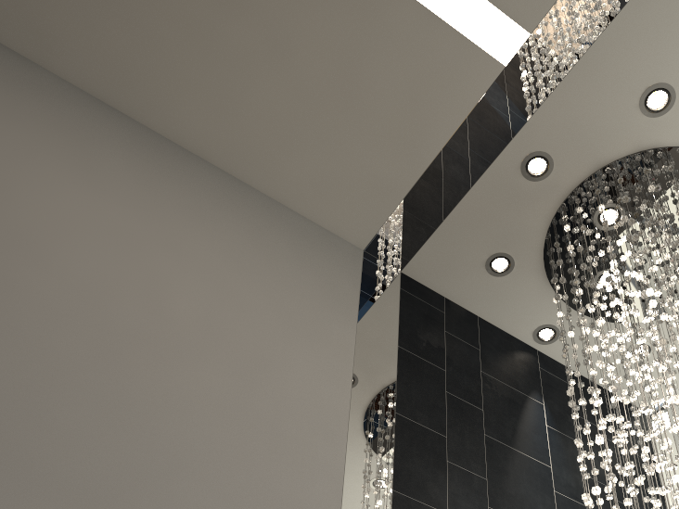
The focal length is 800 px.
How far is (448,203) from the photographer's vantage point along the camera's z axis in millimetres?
5206

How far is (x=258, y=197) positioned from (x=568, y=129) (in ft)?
6.10

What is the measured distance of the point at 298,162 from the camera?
5.13m

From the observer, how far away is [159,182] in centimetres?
478

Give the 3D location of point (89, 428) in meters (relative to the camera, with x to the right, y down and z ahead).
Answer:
(-1.06, 0.72, 3.35)

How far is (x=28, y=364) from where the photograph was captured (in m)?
3.43

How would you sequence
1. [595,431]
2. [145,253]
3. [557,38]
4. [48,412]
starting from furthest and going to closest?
1. [595,431]
2. [557,38]
3. [145,253]
4. [48,412]

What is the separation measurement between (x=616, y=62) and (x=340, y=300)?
1.95 metres

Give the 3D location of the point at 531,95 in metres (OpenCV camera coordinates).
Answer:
(1.06, -0.84, 4.78)

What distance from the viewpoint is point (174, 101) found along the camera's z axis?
16.3ft

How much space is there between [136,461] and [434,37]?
271cm

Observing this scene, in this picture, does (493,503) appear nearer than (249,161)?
Yes

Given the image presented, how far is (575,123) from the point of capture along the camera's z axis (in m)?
4.84

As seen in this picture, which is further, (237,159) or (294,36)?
(237,159)

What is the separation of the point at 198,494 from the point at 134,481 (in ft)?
0.94

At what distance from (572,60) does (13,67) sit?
2.98m

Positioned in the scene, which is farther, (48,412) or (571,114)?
(571,114)

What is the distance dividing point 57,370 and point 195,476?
2.41 ft

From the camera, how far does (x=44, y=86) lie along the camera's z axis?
15.8 ft

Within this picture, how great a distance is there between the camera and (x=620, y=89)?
4.71 metres

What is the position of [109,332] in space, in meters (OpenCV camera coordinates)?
(-1.07, 0.36, 3.80)

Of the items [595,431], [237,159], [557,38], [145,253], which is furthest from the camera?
[595,431]

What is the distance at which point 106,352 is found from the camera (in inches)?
146
